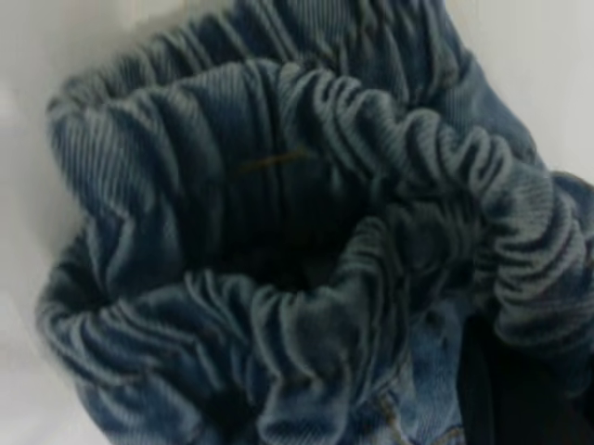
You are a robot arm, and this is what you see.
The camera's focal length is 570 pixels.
The distance from the camera to the surface at 561,416 is 8.4 cm.
The direct distance between the surface at 561,416 and the surface at 491,363 works out to 1.9 cm.
The surface at 491,363 has a depth from the camera of 10.3 cm.
The surface at 496,406 appears at a camera distance of 8.9 cm.
